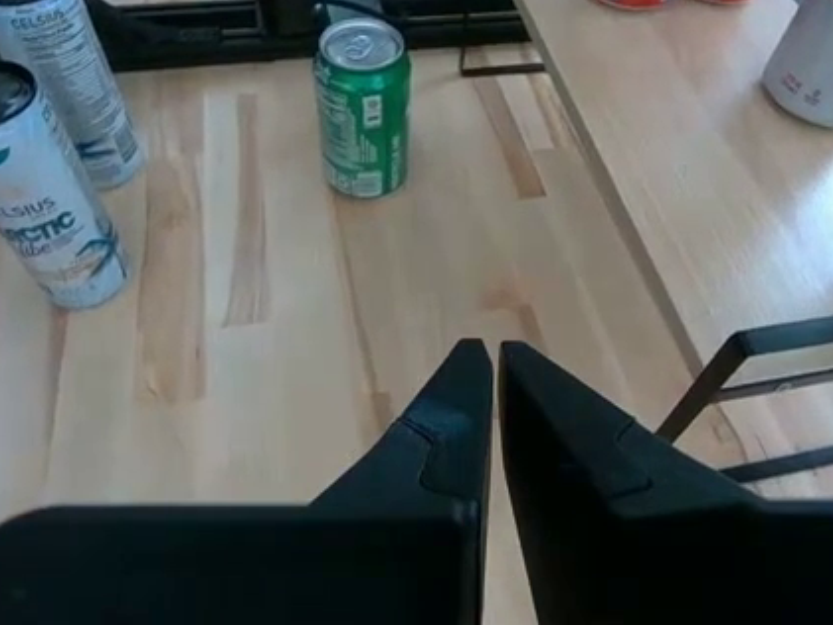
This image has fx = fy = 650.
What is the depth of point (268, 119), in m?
0.545
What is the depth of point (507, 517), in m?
0.364
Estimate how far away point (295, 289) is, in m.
0.444
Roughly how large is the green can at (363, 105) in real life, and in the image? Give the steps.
Physical size ≈ 12.5 cm
Endpoints: (363, 18), (363, 196)
Apparent size = 196 - 18 = 178 px
